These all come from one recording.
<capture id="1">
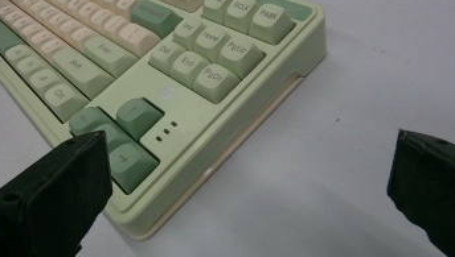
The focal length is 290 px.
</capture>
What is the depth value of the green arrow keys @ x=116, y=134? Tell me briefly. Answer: Estimated at 13.2cm.
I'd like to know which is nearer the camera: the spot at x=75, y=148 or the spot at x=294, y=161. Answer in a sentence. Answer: That's the spot at x=75, y=148.
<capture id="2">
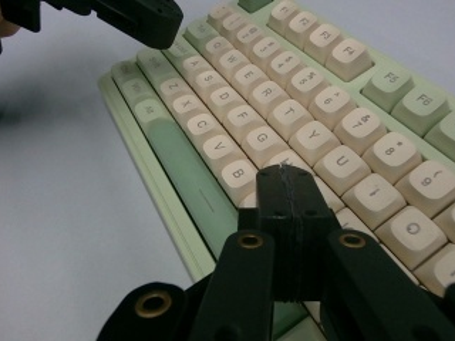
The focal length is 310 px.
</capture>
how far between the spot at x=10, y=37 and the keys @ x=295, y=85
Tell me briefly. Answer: Around 32.0cm.
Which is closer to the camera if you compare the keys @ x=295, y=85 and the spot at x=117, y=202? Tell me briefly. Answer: Should be the keys @ x=295, y=85.
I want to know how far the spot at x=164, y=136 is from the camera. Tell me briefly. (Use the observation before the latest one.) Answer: Around 13.2cm.
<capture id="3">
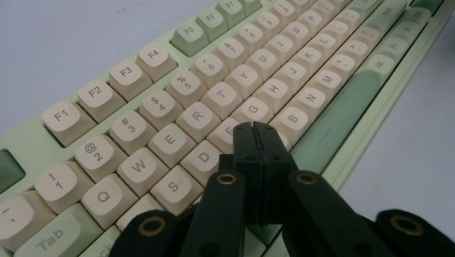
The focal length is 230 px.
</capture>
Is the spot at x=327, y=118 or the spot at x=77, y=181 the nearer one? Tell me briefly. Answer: Should be the spot at x=77, y=181.
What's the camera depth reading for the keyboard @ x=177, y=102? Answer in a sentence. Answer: It's about 12.5cm away.
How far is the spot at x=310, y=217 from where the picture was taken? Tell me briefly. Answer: Looks like 5.2cm.
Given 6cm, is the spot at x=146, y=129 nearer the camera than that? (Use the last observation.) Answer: no
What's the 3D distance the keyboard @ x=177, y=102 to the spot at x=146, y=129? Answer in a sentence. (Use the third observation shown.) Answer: My estimate is 2.2cm.
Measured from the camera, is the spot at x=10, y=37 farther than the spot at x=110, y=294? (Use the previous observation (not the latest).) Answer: yes
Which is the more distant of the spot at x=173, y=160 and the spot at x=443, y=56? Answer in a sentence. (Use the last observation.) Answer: I'd go with the spot at x=443, y=56.
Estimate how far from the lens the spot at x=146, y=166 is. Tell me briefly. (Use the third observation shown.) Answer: Approximately 10.7cm.
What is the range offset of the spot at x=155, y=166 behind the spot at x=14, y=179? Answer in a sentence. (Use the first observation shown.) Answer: The gap is 6.3cm.
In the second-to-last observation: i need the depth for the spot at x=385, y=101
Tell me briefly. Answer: Depth: 13.5cm.
